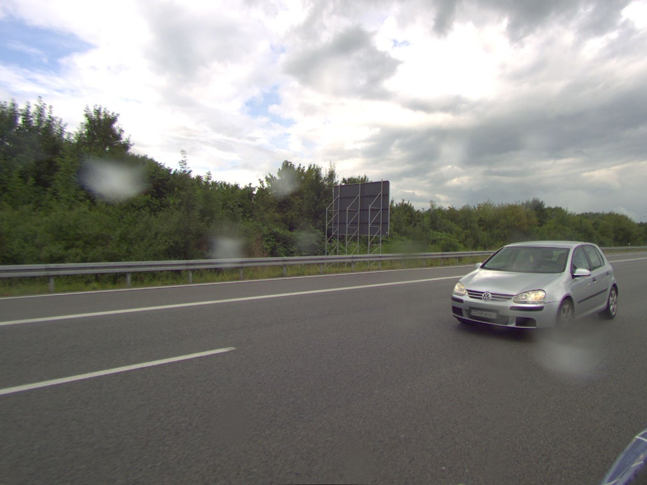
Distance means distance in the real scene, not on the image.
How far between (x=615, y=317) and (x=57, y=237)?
53.6 ft

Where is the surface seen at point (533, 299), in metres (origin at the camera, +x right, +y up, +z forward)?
(3.17, -0.83, 6.05)

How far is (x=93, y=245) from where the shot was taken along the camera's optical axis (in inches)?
591

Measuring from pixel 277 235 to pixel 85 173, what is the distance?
13.3 m

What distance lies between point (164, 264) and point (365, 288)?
22.1ft

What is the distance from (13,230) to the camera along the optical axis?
533 inches

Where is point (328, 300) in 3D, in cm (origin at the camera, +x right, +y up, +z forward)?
(13, -133, 946)

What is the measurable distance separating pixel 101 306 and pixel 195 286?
12.6 ft

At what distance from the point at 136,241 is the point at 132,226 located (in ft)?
6.01

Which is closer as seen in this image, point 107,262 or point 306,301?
point 306,301

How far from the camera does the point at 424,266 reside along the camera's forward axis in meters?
21.3

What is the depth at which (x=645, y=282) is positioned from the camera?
14.2 meters

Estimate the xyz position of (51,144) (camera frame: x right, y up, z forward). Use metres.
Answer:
(-15.62, 5.47, 23.15)

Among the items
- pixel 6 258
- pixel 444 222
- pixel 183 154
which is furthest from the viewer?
pixel 444 222

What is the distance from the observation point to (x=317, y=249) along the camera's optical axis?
110ft

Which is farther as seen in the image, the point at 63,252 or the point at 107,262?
the point at 63,252

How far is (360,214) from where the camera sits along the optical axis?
2403 centimetres

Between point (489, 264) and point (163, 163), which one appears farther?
point (163, 163)

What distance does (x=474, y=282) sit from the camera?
6833 millimetres

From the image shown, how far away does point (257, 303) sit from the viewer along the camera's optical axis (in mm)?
9152

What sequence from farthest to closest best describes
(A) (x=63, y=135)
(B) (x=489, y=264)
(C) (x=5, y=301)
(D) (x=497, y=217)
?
1. (D) (x=497, y=217)
2. (A) (x=63, y=135)
3. (C) (x=5, y=301)
4. (B) (x=489, y=264)

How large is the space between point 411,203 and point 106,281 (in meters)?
40.7

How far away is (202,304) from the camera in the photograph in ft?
29.0
